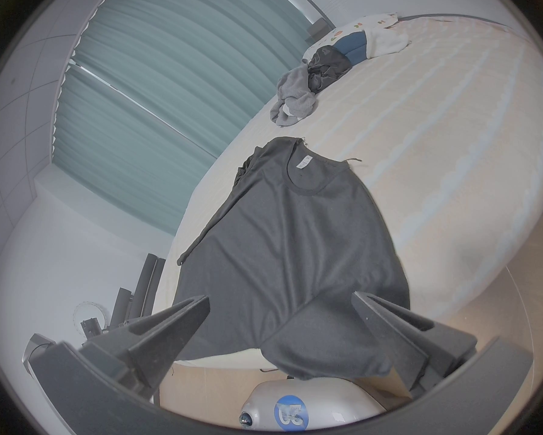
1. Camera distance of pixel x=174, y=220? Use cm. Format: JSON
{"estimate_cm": 224.0}
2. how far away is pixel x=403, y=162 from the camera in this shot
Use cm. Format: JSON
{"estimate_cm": 13.9}
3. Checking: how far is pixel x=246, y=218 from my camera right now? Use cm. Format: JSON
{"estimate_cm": 34.0}
